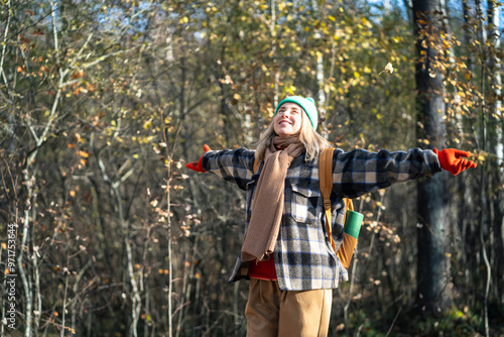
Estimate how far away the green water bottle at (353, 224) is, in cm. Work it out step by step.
Endpoints: (356, 211), (348, 235)
Real size ≈ 14.2 cm
Size in the image = √((356 − 348)² + (235 − 211)²) = 25 px
Focal length ≈ 500 px
Distance = focal length × real size ÷ size in the image = 500 × 14.2 ÷ 25 = 284.0 cm
